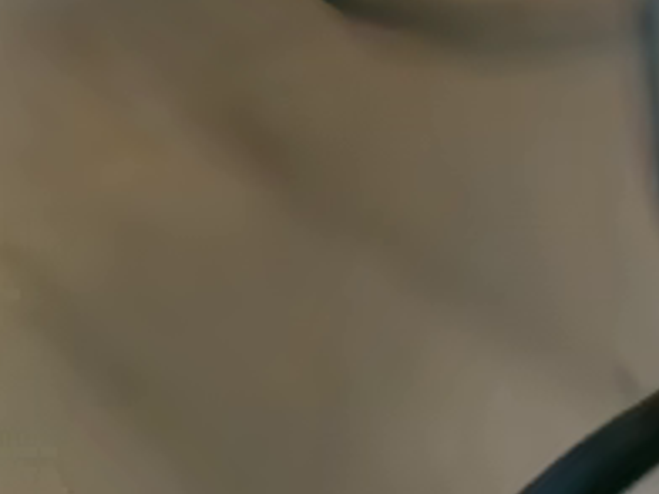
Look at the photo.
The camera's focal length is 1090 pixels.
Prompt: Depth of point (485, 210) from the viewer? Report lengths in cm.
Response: It's about 28.9 cm away.

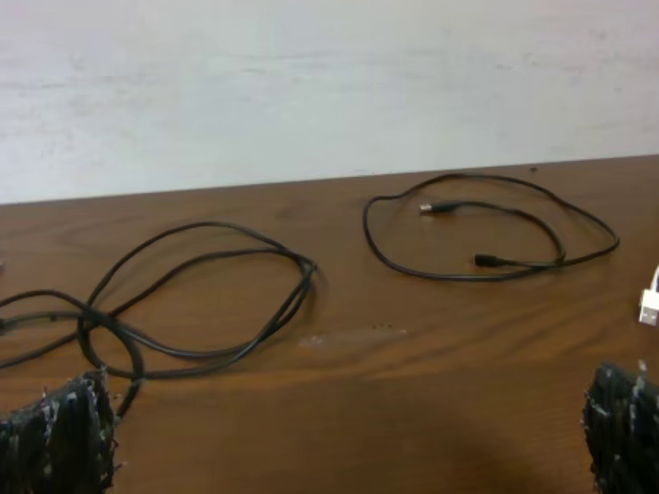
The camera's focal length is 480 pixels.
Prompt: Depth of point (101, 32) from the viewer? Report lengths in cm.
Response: It's about 51.4 cm away.

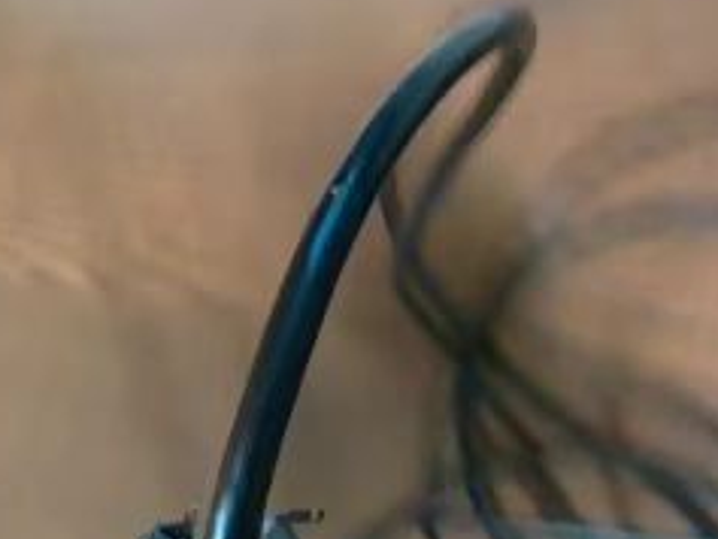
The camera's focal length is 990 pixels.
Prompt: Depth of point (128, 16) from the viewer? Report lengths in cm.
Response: It's about 59.6 cm away.

